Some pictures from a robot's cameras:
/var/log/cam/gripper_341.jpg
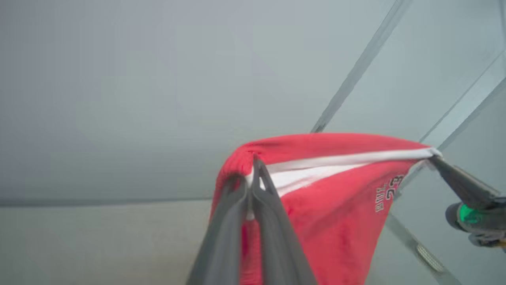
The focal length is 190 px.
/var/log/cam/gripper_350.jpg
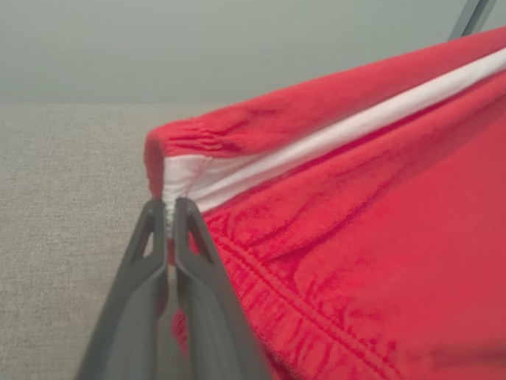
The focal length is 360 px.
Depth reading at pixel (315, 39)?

0.651 m

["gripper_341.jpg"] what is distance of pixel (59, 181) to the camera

0.450 m

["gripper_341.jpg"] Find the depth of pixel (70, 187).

0.468 m

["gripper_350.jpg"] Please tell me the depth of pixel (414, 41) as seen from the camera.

0.719 m

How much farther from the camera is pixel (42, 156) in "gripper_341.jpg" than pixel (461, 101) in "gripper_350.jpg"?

0.185 m

